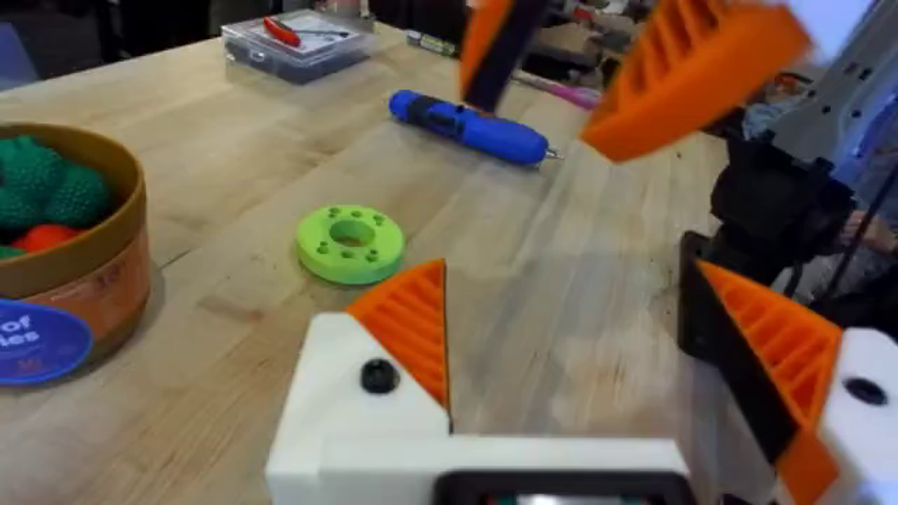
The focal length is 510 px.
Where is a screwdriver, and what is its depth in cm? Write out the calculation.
Position in the image: (500, 138)
Opposite edges: (390, 101), (557, 156)
Apparent size = √((557 − 390)² + (156 − 101)²) = 176 px
True size ≈ 22.8 cm
Distance = focal length × true size ÷ apparent size = 510 × 22.8 ÷ 176 = 66.1 cm
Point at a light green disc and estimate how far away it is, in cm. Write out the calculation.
Position in the image: (351, 240)
Opposite edges: (298, 244), (403, 244)
Apparent size = 403 − 298 = 105 px
True size ≈ 8.4 cm
Distance = focal length × true size ÷ apparent size = 510 × 8.4 ÷ 105 = 40.8 cm
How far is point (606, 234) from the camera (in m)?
0.55
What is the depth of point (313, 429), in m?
0.10
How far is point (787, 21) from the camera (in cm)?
12.8
